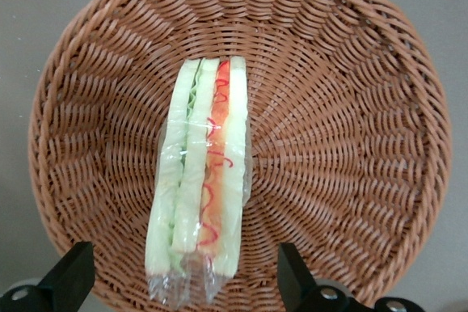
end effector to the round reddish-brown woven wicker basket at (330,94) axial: 3.7 inches.
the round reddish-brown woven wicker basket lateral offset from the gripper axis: 4.1 inches right.
